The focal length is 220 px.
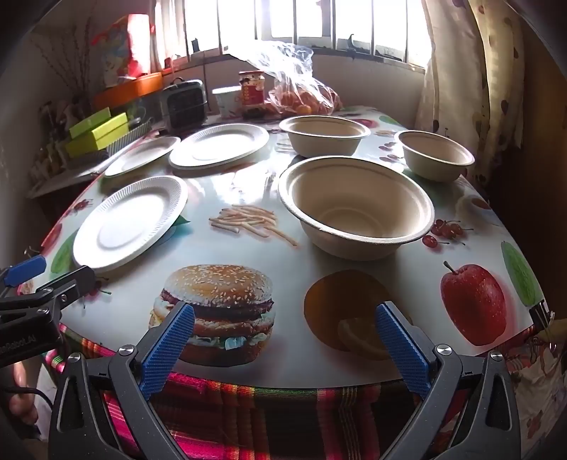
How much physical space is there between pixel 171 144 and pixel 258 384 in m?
0.449

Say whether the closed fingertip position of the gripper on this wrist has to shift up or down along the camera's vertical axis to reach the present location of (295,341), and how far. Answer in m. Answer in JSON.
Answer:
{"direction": "down", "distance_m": 0.028}

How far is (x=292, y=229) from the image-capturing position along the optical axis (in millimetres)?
201

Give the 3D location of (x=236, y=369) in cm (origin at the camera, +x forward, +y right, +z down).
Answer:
(11.5, -2.8, 7.9)

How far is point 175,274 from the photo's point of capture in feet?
0.547

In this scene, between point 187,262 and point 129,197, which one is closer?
point 187,262

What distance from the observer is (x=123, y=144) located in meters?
0.492

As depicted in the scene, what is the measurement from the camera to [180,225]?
0.211 metres

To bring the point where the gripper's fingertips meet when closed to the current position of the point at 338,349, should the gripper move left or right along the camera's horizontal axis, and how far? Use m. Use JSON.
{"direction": "right", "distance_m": 0.034}

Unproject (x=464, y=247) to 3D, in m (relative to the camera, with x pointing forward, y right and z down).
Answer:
(0.171, 0.191, 0.007)

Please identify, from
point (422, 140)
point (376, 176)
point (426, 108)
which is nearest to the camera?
point (376, 176)

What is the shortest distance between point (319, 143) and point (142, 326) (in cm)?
27.0

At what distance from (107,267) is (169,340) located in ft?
0.471

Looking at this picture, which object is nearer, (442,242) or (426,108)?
(442,242)

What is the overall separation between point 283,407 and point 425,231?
145 millimetres

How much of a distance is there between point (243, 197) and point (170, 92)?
408 mm

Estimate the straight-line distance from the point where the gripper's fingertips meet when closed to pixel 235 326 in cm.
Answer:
3.9

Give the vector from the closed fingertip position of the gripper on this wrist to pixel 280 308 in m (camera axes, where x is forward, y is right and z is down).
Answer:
(0.016, -0.003, 0.010)

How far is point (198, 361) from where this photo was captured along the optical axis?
4.63 inches

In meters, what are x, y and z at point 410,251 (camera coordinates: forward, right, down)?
(0.176, 0.116, 0.010)

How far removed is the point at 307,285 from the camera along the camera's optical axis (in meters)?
0.158

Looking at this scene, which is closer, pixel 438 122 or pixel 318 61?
pixel 438 122

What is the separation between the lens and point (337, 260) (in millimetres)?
173

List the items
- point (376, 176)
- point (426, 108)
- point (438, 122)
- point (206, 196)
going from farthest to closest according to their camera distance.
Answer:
point (426, 108) → point (438, 122) → point (206, 196) → point (376, 176)

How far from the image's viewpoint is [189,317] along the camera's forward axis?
0.102m

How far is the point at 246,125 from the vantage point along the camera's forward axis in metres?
0.384

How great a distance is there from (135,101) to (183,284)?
79.9cm
